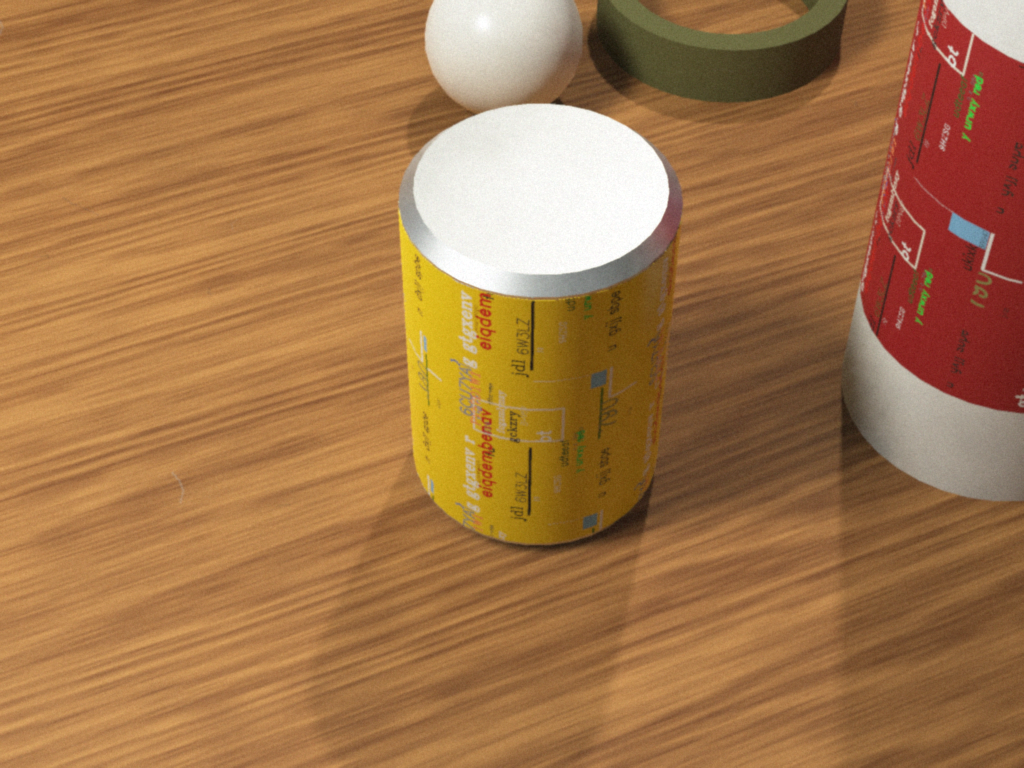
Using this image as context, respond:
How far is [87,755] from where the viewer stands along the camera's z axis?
459 mm

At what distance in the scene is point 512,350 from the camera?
441mm

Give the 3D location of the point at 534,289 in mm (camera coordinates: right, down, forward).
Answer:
(6, -23, 425)

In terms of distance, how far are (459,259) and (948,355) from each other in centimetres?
14.7

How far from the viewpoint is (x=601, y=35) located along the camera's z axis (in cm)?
66.4

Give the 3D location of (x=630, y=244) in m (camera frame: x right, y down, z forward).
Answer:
(0.030, -0.035, 0.432)

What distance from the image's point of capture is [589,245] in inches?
17.00

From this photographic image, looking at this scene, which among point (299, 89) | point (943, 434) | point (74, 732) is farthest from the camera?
point (299, 89)

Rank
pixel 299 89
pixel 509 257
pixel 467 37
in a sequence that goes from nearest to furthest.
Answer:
pixel 509 257 → pixel 467 37 → pixel 299 89

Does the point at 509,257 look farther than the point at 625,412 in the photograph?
No

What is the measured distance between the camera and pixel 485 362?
44.7cm

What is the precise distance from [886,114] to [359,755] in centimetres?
32.1

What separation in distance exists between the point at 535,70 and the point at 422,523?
7.01 inches

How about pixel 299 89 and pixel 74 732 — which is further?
pixel 299 89

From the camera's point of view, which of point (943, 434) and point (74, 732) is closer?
point (74, 732)

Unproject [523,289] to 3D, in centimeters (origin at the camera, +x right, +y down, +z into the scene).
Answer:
(0.3, -2.3, 42.5)

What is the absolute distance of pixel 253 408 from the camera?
0.541 metres

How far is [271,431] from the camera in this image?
0.535 metres

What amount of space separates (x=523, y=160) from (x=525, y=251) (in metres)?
0.034

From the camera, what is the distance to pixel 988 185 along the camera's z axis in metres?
0.438

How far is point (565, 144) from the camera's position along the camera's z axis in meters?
0.458

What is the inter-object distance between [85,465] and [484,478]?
5.09 inches

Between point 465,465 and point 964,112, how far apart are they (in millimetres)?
164
